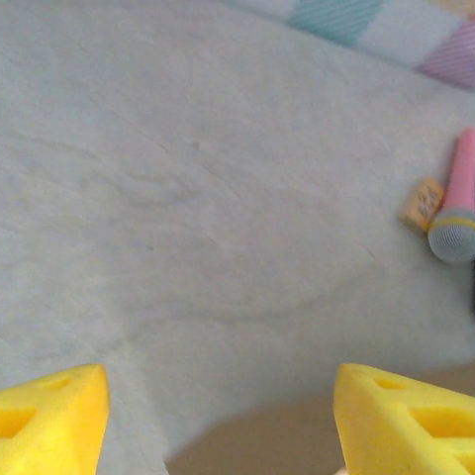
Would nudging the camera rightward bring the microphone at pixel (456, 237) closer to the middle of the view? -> Yes.
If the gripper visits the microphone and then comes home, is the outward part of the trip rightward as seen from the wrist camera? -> Yes.
